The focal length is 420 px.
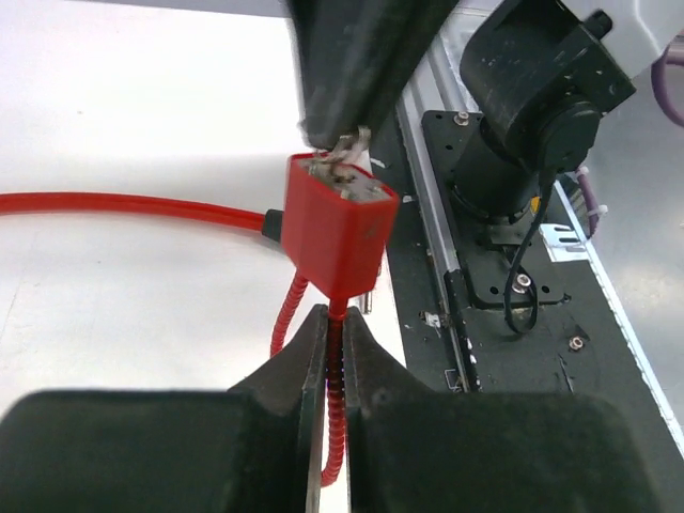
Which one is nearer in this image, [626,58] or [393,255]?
[626,58]

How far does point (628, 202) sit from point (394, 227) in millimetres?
219

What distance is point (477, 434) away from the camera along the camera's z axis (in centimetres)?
3.2

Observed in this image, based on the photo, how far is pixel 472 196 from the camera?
0.313 metres

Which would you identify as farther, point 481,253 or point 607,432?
point 481,253

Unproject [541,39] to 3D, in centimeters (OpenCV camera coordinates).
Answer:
(10.4, -11.7, 21.7)

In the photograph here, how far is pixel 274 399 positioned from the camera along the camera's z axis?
0.231 ft

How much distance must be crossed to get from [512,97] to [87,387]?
28.6 cm

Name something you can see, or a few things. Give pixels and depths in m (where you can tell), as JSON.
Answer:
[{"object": "key", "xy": [344, 150], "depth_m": 0.109}, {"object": "red cable", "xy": [128, 205]}]

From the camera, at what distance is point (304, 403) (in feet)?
0.223

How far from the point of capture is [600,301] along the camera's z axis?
0.995ft

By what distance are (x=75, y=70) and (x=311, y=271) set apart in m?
0.382

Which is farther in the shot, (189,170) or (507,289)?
(189,170)

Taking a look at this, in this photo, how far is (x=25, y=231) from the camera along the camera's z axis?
0.276 m

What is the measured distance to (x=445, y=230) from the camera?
1.061 feet

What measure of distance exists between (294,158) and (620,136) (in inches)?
17.37

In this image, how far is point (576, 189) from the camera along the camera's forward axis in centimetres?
36.9

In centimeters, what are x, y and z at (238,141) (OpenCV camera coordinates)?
(-8.8, -10.0, 34.6)
